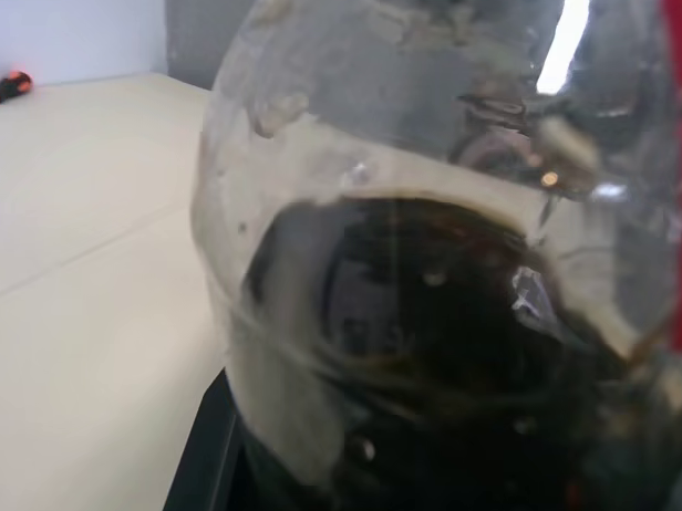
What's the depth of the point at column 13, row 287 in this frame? 29.8 cm
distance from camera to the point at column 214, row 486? 5.9 cm
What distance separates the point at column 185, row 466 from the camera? 6.5 cm
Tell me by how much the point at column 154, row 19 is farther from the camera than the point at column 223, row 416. 74.0 cm
